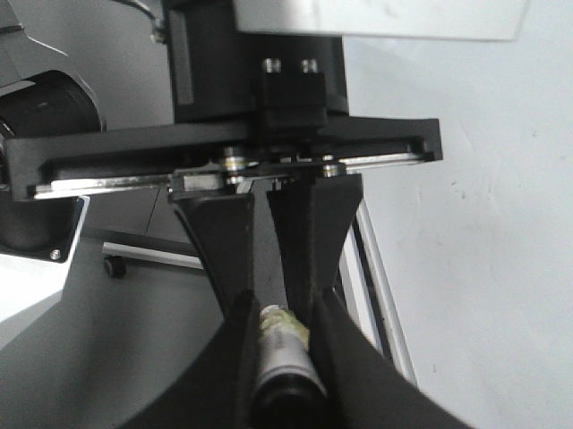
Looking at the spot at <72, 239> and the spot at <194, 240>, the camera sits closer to the spot at <194, 240>.
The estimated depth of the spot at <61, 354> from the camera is 101.2cm.
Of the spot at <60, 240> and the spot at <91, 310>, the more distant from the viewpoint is the spot at <91, 310>.
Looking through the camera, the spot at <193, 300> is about 123.7cm away.
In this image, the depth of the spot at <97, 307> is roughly 112.2cm.
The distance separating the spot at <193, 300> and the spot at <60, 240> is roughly 86.2cm.
